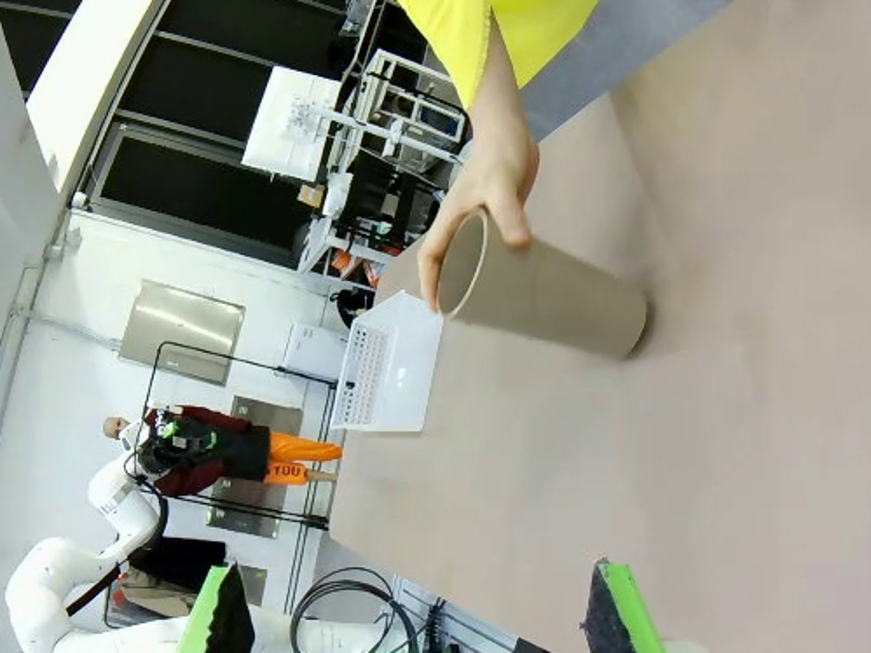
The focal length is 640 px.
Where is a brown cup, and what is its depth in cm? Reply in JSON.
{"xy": [533, 290], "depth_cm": 46.8}
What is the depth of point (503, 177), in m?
0.469
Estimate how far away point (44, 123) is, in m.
3.562
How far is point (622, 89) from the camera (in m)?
0.623
